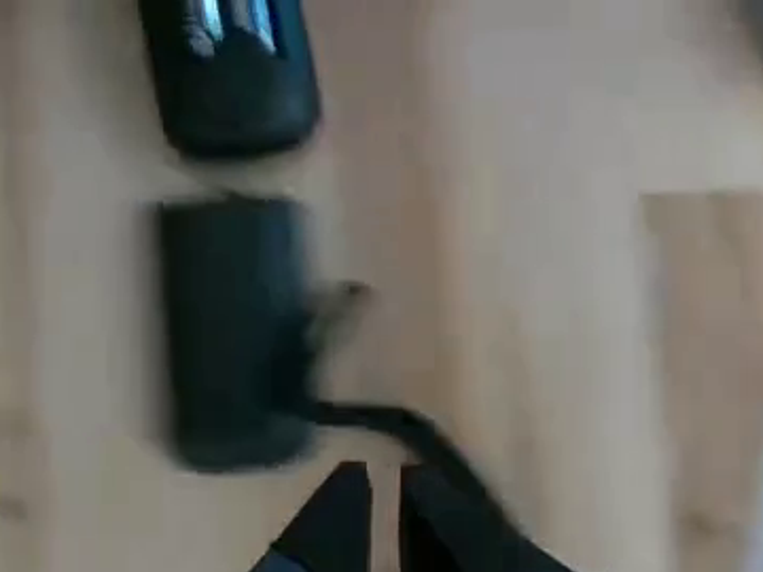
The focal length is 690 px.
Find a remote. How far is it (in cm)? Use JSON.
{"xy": [227, 73], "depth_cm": 17.6}
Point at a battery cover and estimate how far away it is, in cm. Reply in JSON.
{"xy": [232, 359], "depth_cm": 17.7}
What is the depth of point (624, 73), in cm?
19.6
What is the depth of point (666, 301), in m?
0.19
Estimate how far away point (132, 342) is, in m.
0.17
